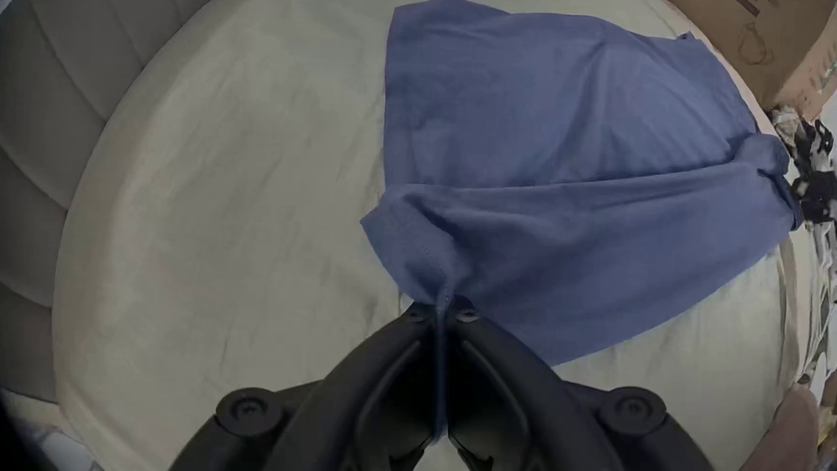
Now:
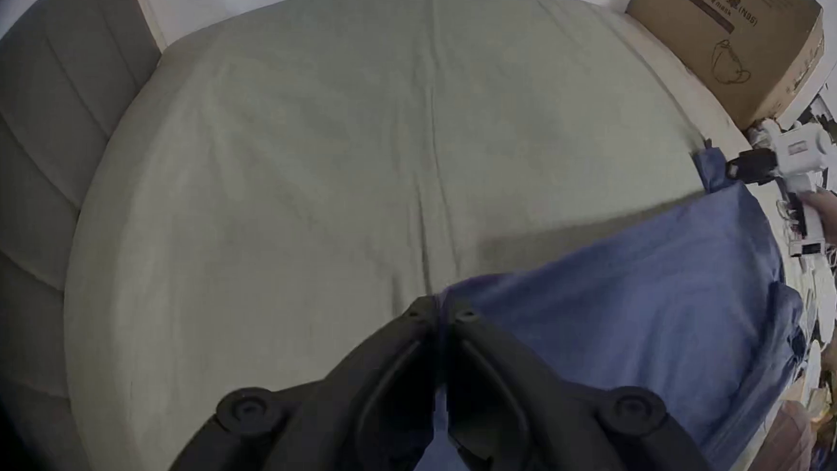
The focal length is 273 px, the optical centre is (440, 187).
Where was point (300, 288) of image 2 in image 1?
[327, 64]
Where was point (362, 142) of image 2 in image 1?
[398, 6]
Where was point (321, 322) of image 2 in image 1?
[335, 80]
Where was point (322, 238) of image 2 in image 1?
[354, 42]
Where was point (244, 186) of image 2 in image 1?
[304, 23]
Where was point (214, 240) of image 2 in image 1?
[271, 48]
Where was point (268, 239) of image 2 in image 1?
[313, 44]
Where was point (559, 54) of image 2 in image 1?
out of view
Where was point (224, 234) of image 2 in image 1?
[281, 45]
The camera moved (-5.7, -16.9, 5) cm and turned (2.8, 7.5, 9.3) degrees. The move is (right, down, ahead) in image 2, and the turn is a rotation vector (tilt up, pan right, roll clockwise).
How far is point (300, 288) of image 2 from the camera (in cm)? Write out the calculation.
Same point in image 1: (327, 64)
Lens distortion: too large to triangulate
Depth ≈ 18.4 cm
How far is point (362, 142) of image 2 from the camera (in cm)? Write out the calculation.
Same point in image 1: (398, 6)
Lens distortion: too large to triangulate
Depth ≈ 26.4 cm
